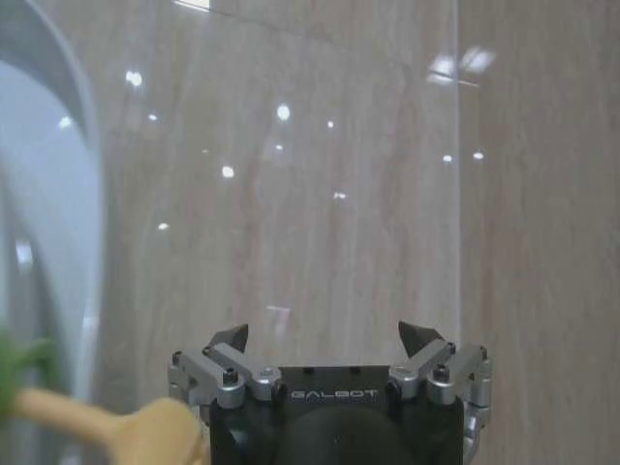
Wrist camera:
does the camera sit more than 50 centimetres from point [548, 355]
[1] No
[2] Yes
[1] No
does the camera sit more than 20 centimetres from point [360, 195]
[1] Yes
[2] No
[1] Yes
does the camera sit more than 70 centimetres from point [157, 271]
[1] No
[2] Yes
[1] No
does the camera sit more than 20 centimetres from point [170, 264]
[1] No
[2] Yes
[2] Yes
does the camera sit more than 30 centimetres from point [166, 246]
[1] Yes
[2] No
[1] Yes
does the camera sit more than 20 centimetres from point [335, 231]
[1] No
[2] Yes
[2] Yes
